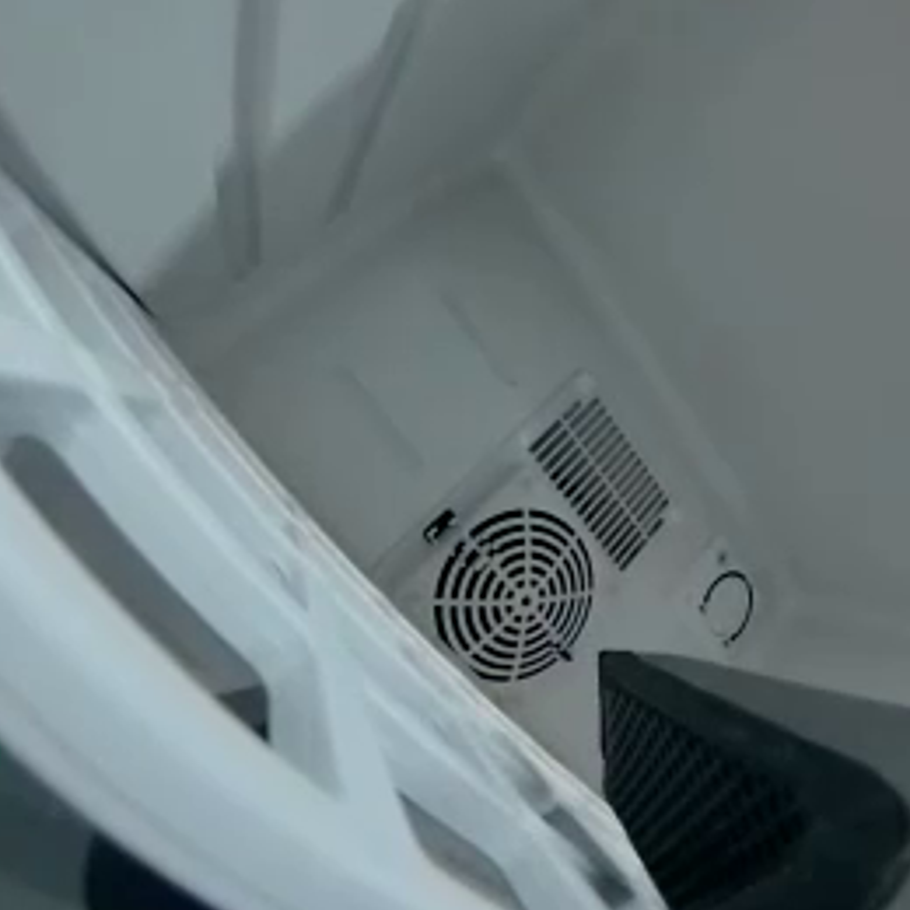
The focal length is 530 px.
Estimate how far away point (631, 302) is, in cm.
24.8
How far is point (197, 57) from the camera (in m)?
0.063
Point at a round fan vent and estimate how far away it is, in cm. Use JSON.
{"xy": [519, 579], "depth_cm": 22.4}
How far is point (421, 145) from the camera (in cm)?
16.8
